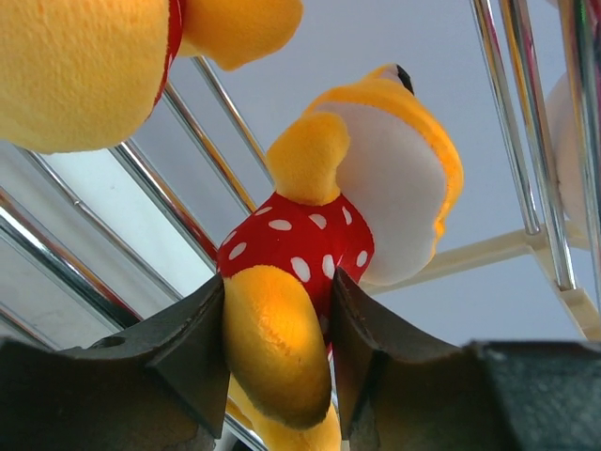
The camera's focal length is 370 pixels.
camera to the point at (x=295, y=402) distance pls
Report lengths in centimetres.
9.4

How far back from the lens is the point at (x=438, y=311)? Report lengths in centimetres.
57.3

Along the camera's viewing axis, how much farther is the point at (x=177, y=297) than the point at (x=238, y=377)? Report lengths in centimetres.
28.8

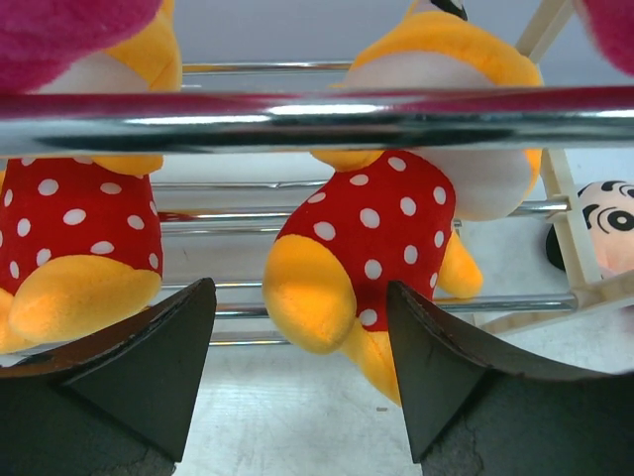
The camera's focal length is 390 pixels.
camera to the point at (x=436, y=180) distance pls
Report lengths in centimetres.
17.3

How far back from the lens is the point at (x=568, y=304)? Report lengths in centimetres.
21.3

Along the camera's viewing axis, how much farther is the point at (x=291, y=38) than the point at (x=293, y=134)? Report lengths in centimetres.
37.7

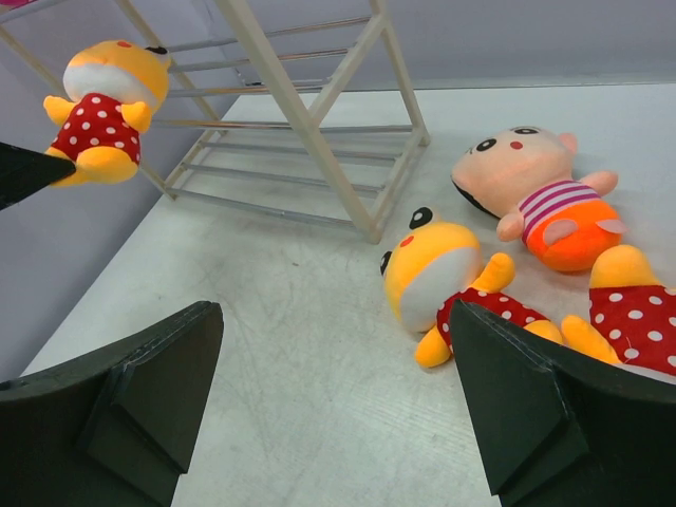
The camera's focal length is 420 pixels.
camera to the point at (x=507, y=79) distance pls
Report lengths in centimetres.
60.7

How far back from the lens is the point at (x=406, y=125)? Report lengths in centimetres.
58.3

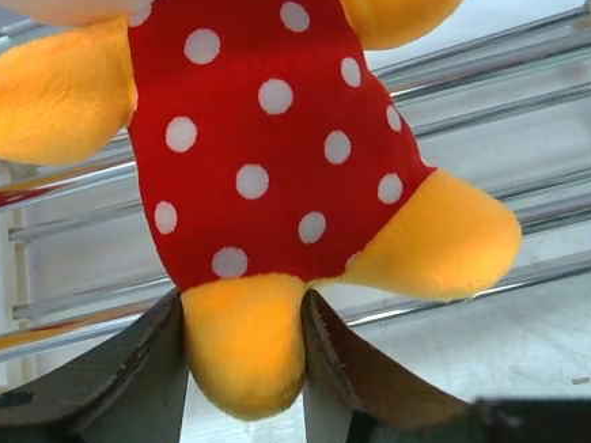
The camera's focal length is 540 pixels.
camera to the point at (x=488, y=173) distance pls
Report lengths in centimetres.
38.0

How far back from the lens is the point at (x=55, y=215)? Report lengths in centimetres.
39.9

